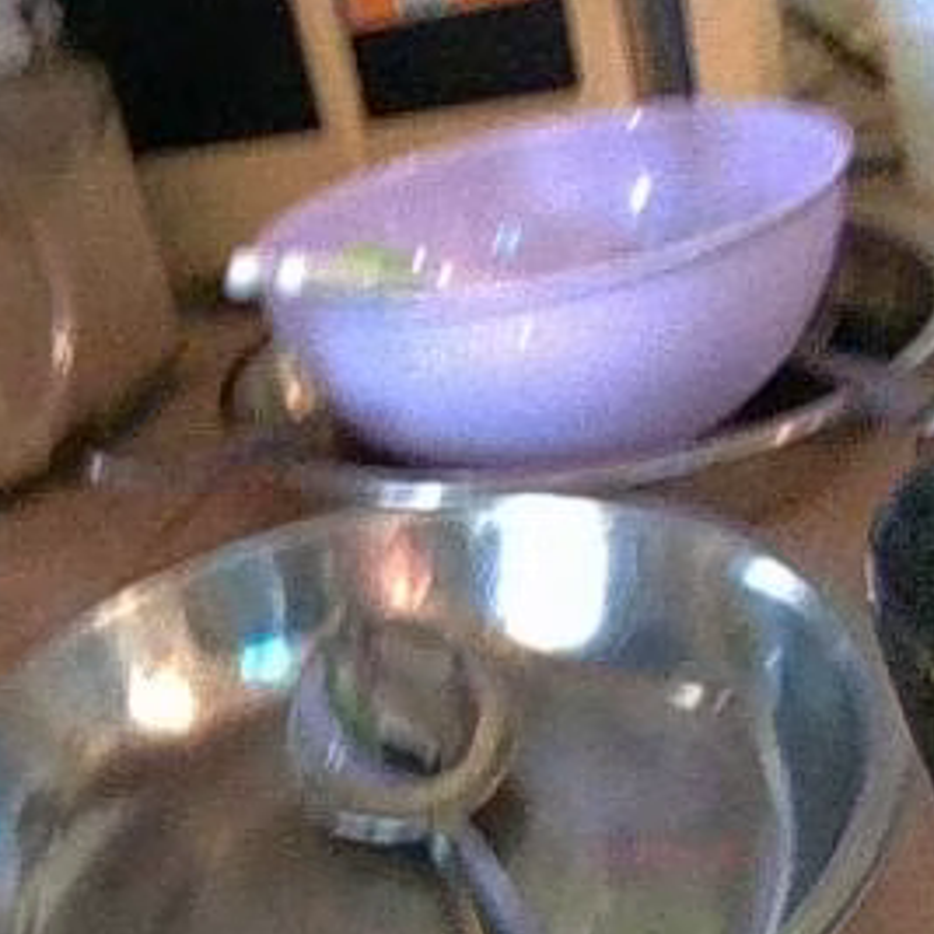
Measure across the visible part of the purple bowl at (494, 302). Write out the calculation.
True size ~ 12.3 cm
Edges: (279, 339), (835, 246)
Size in the image = sqrt((835 - 279)**2 + (339 - 246)**2) = 564 px
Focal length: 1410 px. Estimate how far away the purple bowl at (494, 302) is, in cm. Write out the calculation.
Distance = focal length * true size / size in the image = 1410 * 12.3 / 564 = 30.8 cm
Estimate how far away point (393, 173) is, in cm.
39.2
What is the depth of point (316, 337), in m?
0.310
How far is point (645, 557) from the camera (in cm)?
25.1
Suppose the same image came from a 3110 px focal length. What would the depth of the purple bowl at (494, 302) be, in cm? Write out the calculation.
Distance = focal length * true size / size in the image = 3110 * 12.3 / 564 = 67.8 cm
